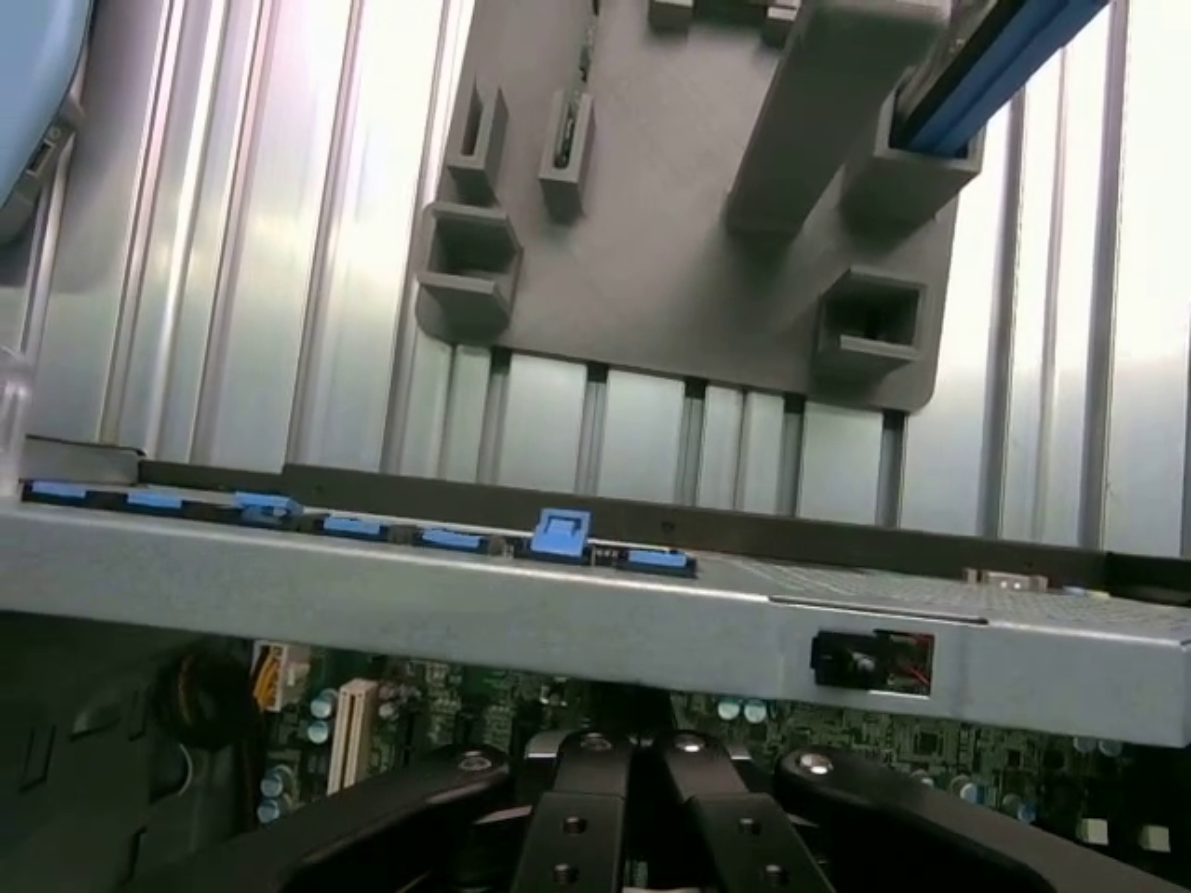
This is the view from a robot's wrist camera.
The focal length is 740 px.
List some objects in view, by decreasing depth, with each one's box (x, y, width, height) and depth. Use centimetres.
green circuit board: [266, 649, 865, 171], 26.6 cm
blue plastic part: [906, 0, 203, 158], 19.0 cm
blue plastic part: [529, 508, 61, 52], 15.5 cm
blue plastic part: [30, 480, 59, 20], 14.7 cm
blue plastic part: [233, 491, 70, 24], 14.7 cm
blue plastic part: [322, 515, 61, 21], 14.7 cm
blue plastic part: [127, 491, 55, 19], 14.6 cm
blue plastic part: [415, 528, 69, 25], 14.4 cm
blue plastic part: [625, 549, 65, 22], 14.2 cm

